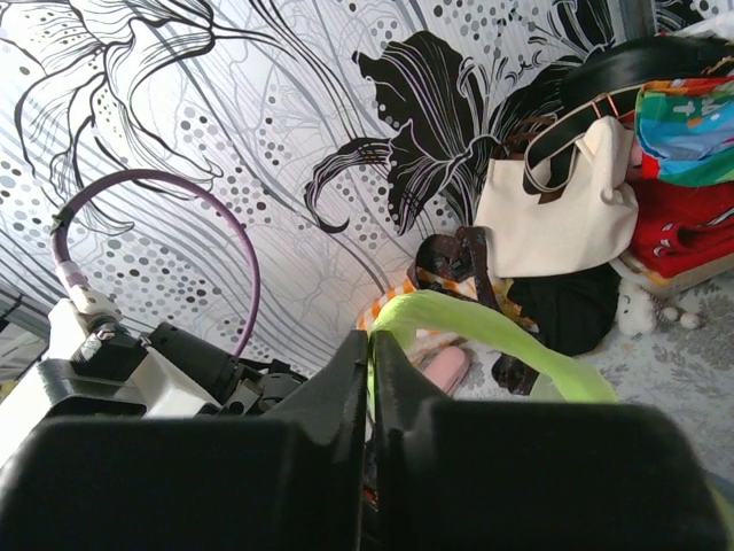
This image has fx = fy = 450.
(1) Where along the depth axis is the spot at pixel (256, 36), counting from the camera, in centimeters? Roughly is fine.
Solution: The range from the camera to the spot at pixel (256, 36) is 59 cm.
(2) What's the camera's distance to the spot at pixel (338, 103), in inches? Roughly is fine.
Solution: Looking through the camera, the spot at pixel (338, 103) is about 27 in away.
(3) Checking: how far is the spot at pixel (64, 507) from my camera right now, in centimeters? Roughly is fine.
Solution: Looking through the camera, the spot at pixel (64, 507) is about 3 cm away.
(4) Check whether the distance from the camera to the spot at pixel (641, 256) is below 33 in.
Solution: Yes.
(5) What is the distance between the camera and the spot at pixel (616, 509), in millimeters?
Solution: Measured from the camera, the spot at pixel (616, 509) is 30 mm away.
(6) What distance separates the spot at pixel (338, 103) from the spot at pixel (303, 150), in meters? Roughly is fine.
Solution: The distance of the spot at pixel (338, 103) from the spot at pixel (303, 150) is about 0.09 m.
